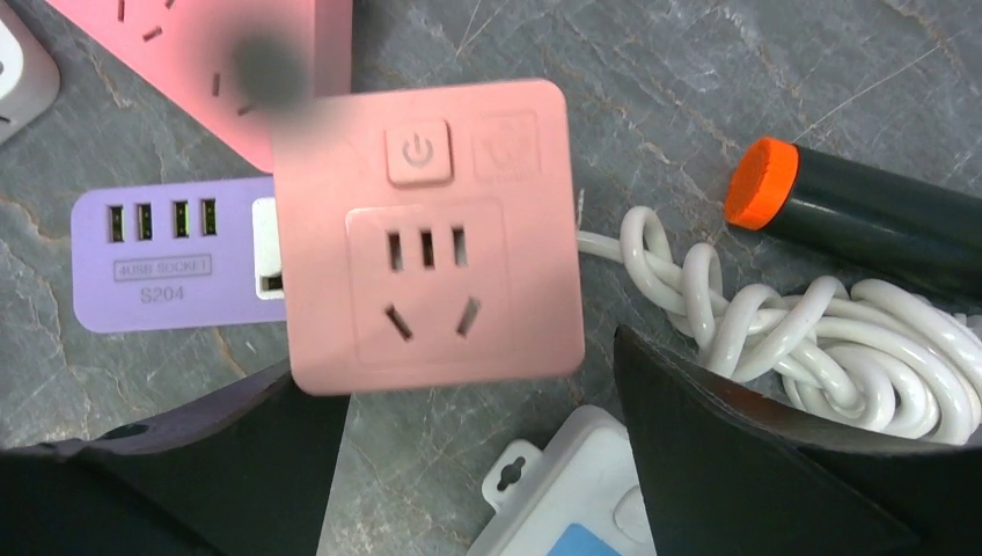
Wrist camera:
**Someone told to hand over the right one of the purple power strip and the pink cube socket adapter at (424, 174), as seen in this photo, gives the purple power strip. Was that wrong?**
Yes

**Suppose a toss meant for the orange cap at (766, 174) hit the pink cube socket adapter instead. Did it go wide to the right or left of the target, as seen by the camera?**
Left

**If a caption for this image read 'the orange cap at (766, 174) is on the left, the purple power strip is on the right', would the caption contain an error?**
Yes

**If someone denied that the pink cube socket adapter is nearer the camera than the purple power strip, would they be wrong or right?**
Wrong

